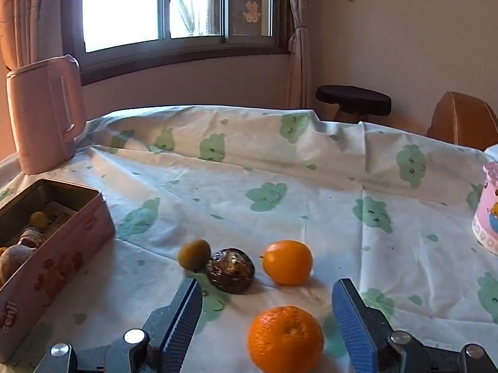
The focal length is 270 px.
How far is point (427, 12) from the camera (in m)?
1.43
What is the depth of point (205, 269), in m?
0.22
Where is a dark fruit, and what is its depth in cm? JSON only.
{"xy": [229, 268], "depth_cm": 19.9}
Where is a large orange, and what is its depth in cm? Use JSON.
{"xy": [285, 339], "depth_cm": 13.7}
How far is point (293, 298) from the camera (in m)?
0.20
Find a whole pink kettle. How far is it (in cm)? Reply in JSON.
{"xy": [46, 103], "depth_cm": 34.2}
